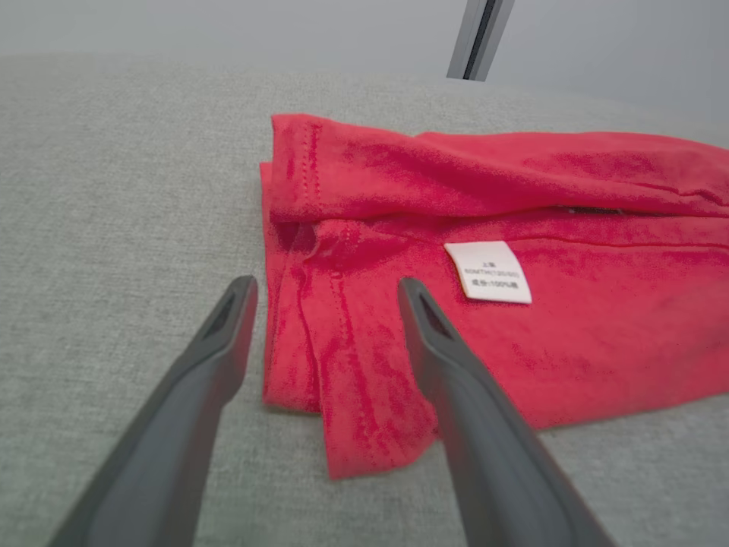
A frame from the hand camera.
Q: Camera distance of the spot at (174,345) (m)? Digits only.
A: 0.119
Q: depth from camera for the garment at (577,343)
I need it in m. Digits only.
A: 0.135
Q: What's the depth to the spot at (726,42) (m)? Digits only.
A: 0.597
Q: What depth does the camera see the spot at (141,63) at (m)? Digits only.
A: 0.290
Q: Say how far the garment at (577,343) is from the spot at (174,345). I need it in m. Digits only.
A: 0.139
